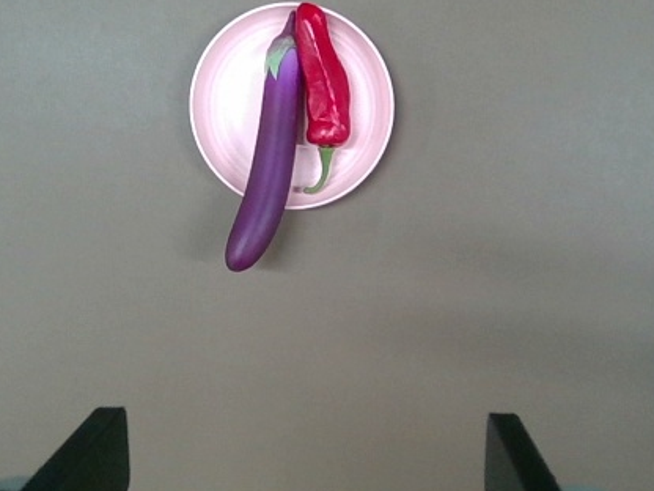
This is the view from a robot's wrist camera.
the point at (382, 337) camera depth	65 cm
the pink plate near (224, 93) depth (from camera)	61 cm
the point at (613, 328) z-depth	65 cm
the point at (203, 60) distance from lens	58 cm
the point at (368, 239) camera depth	63 cm
